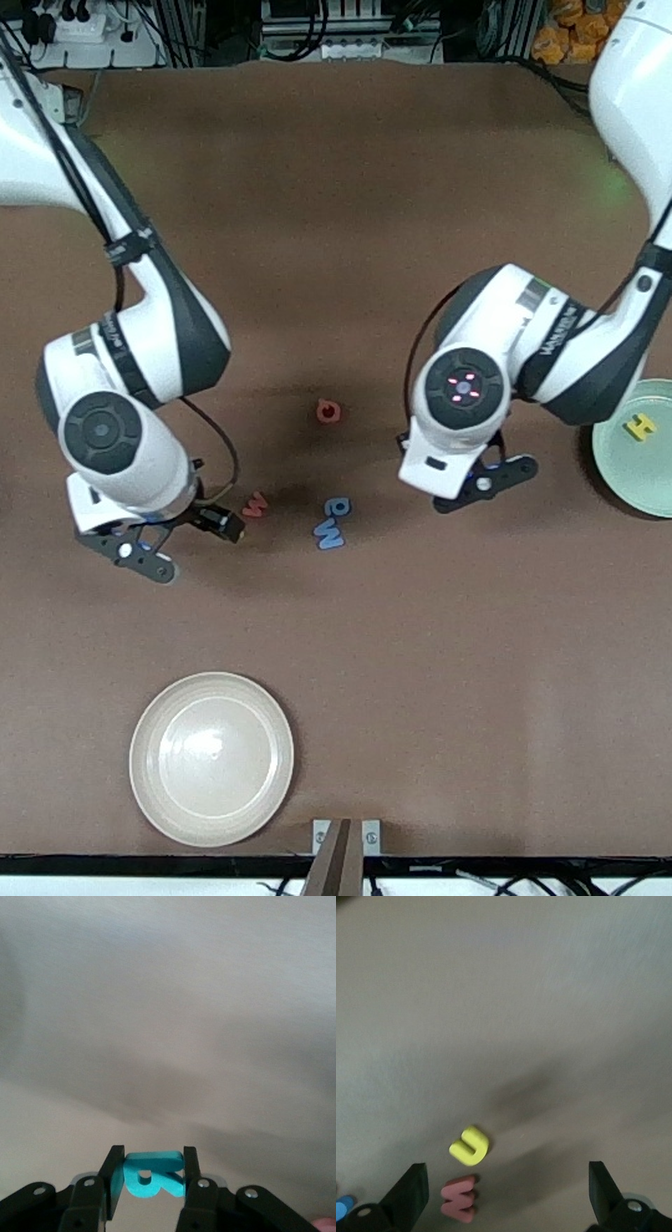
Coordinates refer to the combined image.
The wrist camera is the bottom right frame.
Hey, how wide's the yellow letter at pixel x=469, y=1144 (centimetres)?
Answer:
Best guess: 2.7 cm.
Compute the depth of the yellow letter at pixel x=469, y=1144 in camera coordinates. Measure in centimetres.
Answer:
Estimated at 20.6 cm.
